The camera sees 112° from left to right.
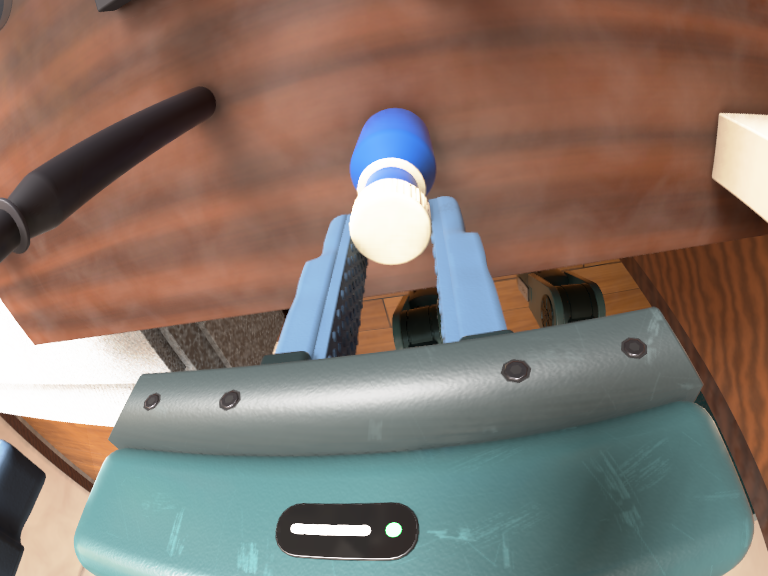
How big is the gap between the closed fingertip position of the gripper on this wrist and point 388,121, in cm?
6.1

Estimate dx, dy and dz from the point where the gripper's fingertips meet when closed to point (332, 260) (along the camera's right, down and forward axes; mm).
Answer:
(-21, 15, -30)

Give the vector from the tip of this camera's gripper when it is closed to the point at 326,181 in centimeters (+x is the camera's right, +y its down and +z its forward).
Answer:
(-4.0, -4.2, 8.2)

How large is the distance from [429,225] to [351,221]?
0.084 feet

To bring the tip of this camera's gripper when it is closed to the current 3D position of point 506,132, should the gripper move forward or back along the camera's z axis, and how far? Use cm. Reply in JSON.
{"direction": "forward", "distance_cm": 5.7}

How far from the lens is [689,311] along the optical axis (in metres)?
0.52

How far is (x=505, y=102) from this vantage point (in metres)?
0.20

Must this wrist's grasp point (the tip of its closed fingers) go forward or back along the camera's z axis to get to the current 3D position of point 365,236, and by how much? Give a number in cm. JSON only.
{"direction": "back", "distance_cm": 1.9}

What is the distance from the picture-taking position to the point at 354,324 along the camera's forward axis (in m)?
0.12

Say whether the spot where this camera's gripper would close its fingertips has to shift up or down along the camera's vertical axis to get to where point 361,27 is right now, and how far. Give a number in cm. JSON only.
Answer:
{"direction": "up", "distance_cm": 11.4}

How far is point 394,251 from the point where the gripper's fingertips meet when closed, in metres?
0.02

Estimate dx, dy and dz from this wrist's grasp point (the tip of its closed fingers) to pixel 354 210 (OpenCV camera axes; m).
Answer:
(-0.015, -0.003, -0.022)

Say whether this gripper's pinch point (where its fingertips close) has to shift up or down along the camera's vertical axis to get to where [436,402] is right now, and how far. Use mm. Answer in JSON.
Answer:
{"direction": "down", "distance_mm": 41}

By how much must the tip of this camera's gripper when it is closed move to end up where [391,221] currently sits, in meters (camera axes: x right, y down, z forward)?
(-0.003, 0.002, -0.023)

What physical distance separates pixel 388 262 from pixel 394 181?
0.093 feet

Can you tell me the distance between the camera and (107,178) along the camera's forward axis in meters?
0.12

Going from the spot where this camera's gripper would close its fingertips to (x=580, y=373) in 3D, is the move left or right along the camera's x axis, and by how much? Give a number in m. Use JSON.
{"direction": "right", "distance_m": 0.025}

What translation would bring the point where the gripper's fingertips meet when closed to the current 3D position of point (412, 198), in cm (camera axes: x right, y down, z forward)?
(0.4, -0.5, -2.8)

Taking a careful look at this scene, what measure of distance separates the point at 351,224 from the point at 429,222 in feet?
0.08

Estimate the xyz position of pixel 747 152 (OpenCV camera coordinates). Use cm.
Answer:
(22.6, -8.4, 16.0)
